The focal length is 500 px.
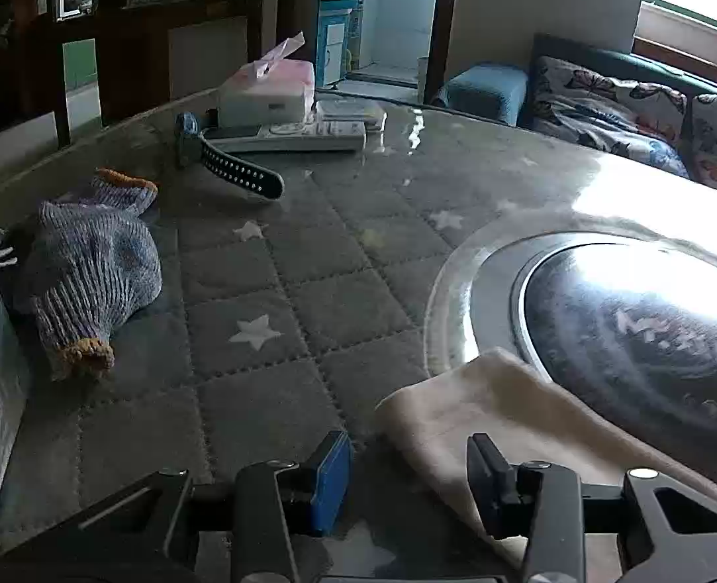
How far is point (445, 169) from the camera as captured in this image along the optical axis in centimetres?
41.1

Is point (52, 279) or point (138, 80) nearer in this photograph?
point (52, 279)

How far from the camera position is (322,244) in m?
0.296

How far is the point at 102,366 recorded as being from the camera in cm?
19.6

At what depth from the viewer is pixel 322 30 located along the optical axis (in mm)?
2834

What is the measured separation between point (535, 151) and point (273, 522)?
1.579 feet

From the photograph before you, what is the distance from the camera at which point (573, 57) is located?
162.1 cm

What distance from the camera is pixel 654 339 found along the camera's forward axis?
9.52 inches

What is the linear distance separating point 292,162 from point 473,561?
13.57 inches

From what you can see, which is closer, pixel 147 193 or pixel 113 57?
pixel 147 193

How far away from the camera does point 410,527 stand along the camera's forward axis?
0.150 m

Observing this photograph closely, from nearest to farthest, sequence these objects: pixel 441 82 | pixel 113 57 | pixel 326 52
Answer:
1. pixel 441 82
2. pixel 113 57
3. pixel 326 52

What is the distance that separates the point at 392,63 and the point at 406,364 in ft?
13.678

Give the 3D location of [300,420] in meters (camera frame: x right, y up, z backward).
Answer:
(-0.023, -0.050, -0.188)

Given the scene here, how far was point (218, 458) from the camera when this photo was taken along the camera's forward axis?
0.170 meters

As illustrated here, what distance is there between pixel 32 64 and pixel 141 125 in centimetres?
322.6

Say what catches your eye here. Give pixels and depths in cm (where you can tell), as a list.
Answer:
- dark glass disc (657, 336)
- quilted grey table cover (275, 283): 26.2 cm
- tissue box (268, 91): 42.0 cm
- sofa (670, 124): 148.2 cm
- black strap (238, 167): 34.1 cm

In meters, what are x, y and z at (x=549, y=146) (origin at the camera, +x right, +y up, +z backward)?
(0.208, 0.165, -0.497)
